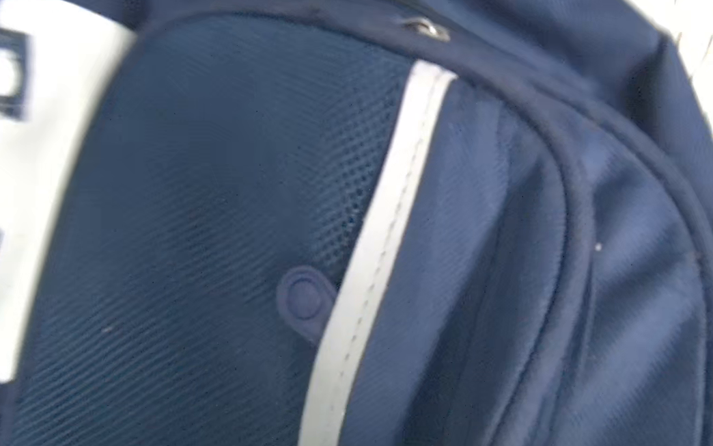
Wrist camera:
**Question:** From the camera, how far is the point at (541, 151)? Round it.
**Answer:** 3 inches.

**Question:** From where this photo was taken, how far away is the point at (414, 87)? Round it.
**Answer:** 4 inches.

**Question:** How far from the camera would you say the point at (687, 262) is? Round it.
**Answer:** 3 inches.

